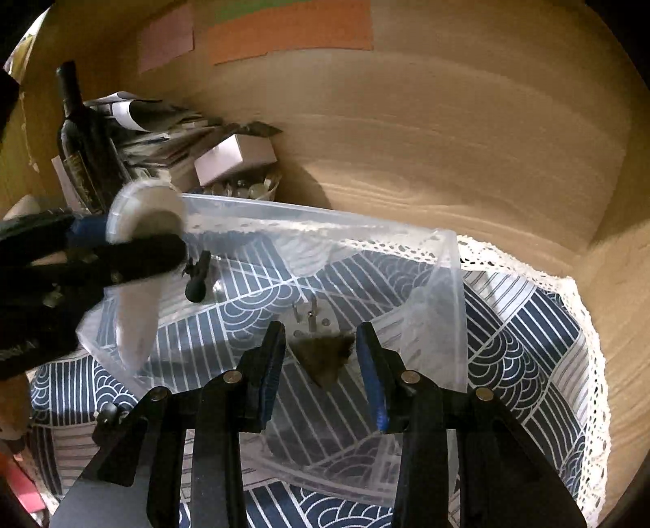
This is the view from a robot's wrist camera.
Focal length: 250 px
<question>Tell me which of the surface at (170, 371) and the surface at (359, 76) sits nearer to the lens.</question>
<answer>The surface at (170, 371)</answer>
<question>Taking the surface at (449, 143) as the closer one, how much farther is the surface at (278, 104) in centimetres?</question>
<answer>3.8 centimeters</answer>
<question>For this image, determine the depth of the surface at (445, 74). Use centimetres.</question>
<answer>15.8 centimeters</answer>
